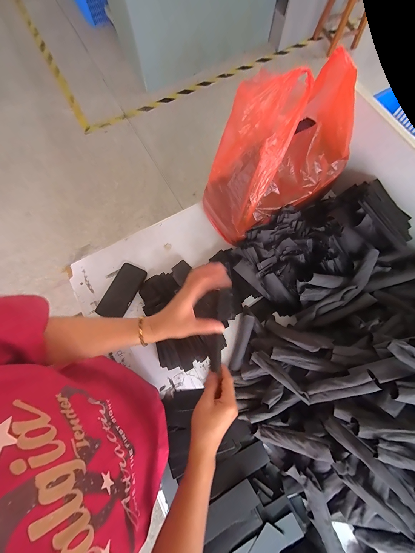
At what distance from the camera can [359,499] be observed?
41.4cm

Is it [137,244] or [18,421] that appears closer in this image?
[18,421]

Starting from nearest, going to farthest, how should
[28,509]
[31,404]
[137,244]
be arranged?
1. [28,509]
2. [31,404]
3. [137,244]

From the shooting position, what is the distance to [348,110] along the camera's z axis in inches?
17.26

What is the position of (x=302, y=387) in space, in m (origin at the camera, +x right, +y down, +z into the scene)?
(0.216, 0.253, 0.511)

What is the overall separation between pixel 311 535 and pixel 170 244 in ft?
2.610

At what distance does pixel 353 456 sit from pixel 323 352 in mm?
187

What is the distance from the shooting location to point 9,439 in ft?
0.615

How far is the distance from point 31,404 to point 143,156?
177.7cm

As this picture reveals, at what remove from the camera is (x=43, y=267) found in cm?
149.1

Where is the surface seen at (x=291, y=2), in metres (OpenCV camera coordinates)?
(0.655, -2.150, 1.761)

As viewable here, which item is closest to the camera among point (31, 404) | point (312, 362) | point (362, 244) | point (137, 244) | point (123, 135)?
point (31, 404)

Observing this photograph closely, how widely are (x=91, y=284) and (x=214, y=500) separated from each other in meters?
0.606

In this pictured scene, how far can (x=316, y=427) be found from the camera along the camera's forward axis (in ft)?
1.596

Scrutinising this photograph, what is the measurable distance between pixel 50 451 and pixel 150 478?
0.236 m

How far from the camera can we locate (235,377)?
1.880 feet

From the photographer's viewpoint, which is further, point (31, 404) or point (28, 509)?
point (31, 404)

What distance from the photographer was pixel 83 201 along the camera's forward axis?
1.608m

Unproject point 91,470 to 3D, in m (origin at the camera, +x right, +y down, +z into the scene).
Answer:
(-0.117, 0.197, 0.228)

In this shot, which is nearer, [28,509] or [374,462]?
[28,509]

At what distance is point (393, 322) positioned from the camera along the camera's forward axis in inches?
19.69

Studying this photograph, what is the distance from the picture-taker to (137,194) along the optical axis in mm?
1636

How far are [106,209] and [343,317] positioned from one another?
1580 mm
